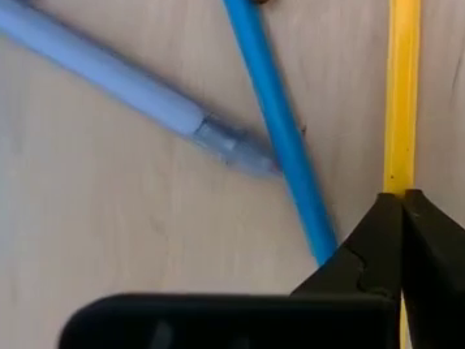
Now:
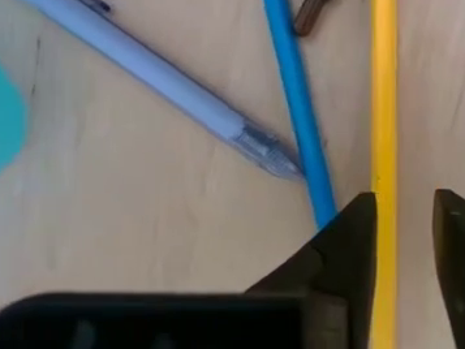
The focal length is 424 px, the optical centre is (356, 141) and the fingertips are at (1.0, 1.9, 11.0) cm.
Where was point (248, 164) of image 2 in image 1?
[211, 162]
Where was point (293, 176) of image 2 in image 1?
[269, 173]
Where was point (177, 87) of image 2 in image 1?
[120, 80]
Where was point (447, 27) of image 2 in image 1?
out of view
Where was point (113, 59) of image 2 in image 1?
[46, 54]
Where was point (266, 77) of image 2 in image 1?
[223, 57]
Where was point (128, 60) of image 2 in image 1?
[59, 52]
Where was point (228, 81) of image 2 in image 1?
[179, 67]
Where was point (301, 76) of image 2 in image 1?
[265, 51]
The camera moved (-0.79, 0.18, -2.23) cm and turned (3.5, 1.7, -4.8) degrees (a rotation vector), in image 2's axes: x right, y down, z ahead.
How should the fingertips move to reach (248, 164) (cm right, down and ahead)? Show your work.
In image 1: (211, 162)
Lens distortion: small
Corrected for the turn = (211, 162) rotated by (-3.5, -1.7, 4.8) degrees = (194, 175)
Shift in x = 194 - 248 = -54 px
Pixels from centre = 194 - 356 = -162 px
Depth = (focal length * move right - pixels from centre * move ahead) / shift = (424 * (-0.79) - (-162) * (-2.23)) / (-54) = (-334.96 - 361.26) / (-54) = -696.22 / (-54) = 12.9 cm
Right of the camera = (x - centre x) * depth / focal length = (248 - 356) * 12.9 / 424 = -3.3 cm
Down from the camera = (y - centre y) * depth / focal length = (164 - 141) * 12.9 / 424 = 0.7 cm
From the fingertips = (right, down, depth) - fingertips = (-3.3, 0.7, 12.9) - (1.0, 1.9, 11.0) = (-4.3, -1.2, 1.9) cm
Between the fingers? no
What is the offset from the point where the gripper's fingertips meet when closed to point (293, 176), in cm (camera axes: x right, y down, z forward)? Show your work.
In image 1: (269, 173)
Lens distortion: small
Corrected for the turn = (269, 173) rotated by (-3.5, -1.7, 4.8) degrees = (252, 191)
Shift in x = 252 - 293 = -41 px
Pixels from centre = 252 - 356 = -104 px
Depth = (focal length * move right - pixels from centre * move ahead) / shift = (424 * (-0.79) - (-104) * (-2.23)) / (-41) = (-334.96 - 231.92) / (-41) = -566.88 / (-41) = 13.8 cm
Right of the camera = (x - centre x) * depth / focal length = (293 - 356) * 13.8 / 424 = -2.1 cm
Down from the camera = (y - centre y) * depth / focal length = (176 - 141) * 13.8 / 424 = 1.1 cm
From the fingertips = (right, down, depth) - fingertips = (-2.1, 1.1, 13.8) - (1.0, 1.9, 11.0) = (-3.1, -0.8, 2.8) cm
Between the fingers? no
